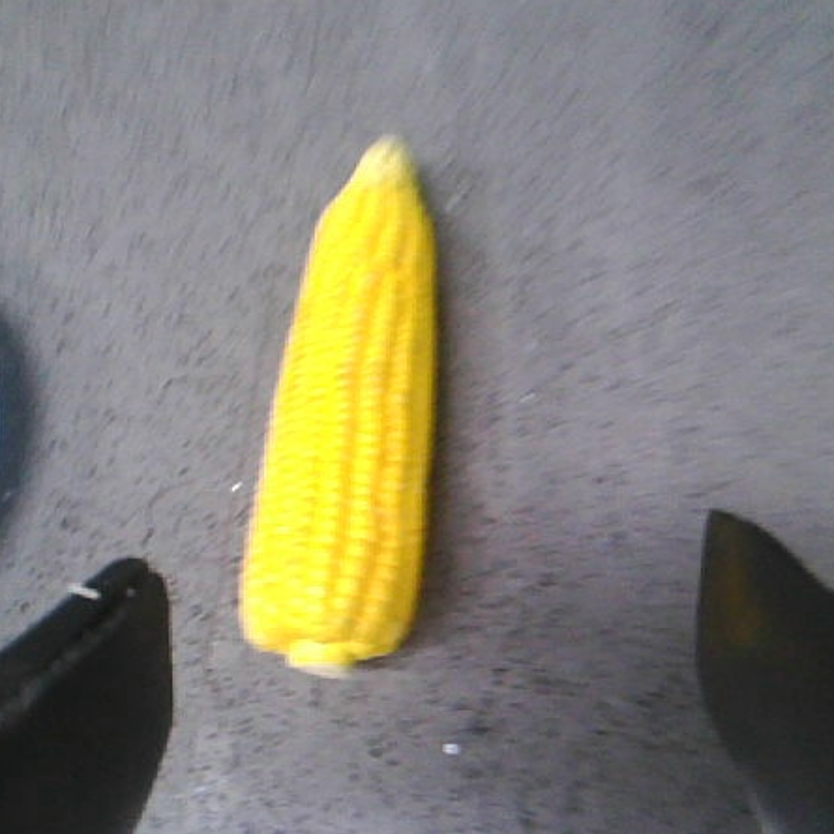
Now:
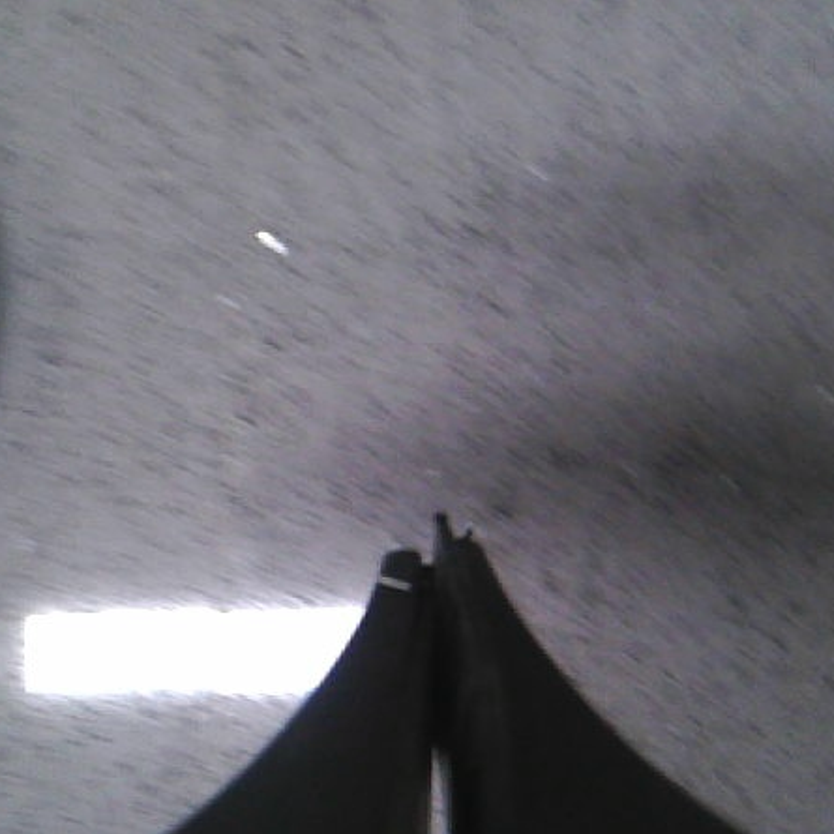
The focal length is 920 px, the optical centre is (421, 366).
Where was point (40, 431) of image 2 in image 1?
[38, 589]
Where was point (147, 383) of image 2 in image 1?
[146, 551]
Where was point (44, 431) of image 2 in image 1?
[41, 589]
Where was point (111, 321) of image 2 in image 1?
[126, 491]
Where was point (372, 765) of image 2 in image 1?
on the gripper
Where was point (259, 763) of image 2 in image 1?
on the gripper
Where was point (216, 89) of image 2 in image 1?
[257, 304]
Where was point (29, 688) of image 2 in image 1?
out of view
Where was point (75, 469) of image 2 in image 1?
hidden
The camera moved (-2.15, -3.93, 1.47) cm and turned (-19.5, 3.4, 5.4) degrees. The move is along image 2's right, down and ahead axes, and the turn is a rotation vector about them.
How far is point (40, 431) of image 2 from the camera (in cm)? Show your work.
In image 1: (38, 589)
Lens distortion: small
Without the rotation = (38, 589) rotated by (19.5, -3.4, -5.4) degrees = (-7, 311)
Shift in y = 311 − 431 = -120 px
Pixels from centre = 311 − 366 = -55 px
Depth = (focal length × move down − pixels from centre × move ahead) ÷ shift = (920 × (-3.93) − (-55) × 1.47) ÷ (-120) = (-3615.6 − (-80.85)) ÷ (-120) = -3534.75 ÷ (-120) = 29.5 cm
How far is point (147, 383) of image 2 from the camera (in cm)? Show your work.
In image 1: (146, 551)
Lens distortion: small
Without the rotation = (146, 551) rotated by (19.5, -3.4, -5.4) degrees = (94, 263)
Shift in y = 263 − 383 = -120 px
Pixels from centre = 263 − 366 = -103 px
Depth = (focal length × move down − pixels from centre × move ahead) ÷ shift = (920 × (-3.93) − (-103) × 1.47) ÷ (-120) = (-3615.6 − (-151.41)) ÷ (-120) = -3464.19 ÷ (-120) = 28.9 cm
